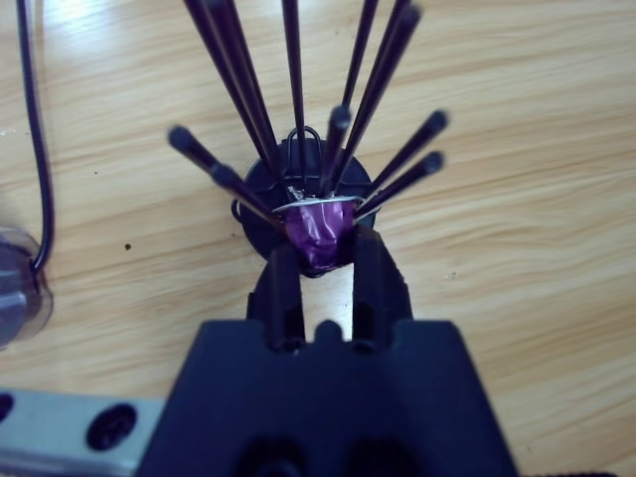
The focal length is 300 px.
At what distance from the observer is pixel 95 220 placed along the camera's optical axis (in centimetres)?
23.4

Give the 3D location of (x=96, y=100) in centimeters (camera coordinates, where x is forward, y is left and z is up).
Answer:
(23.3, 18.4, 12.2)

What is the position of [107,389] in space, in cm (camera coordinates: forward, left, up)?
(23.5, 17.6, -11.0)

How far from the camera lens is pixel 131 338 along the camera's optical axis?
0.24 m

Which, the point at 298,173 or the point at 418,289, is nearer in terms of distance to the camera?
the point at 298,173

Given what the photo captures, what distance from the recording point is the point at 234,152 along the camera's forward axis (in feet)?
0.79

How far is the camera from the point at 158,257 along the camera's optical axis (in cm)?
23.8

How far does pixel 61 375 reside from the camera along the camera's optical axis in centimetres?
23.3

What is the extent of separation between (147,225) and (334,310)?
6.57 inches

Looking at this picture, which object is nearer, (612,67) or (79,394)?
(79,394)

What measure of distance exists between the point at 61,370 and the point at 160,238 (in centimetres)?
13.4

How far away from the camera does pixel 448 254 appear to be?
25.5cm

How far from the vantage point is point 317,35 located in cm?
24.3

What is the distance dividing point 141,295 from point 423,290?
9.18 inches

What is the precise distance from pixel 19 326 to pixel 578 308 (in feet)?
1.49

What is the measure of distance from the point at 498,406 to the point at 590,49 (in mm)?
336

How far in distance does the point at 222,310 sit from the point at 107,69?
21.6 cm

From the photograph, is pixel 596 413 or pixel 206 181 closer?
pixel 206 181

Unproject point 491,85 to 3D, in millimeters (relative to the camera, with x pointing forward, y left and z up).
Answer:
(253, -143, 144)

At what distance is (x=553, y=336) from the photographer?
0.859ft

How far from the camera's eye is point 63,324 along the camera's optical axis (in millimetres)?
233
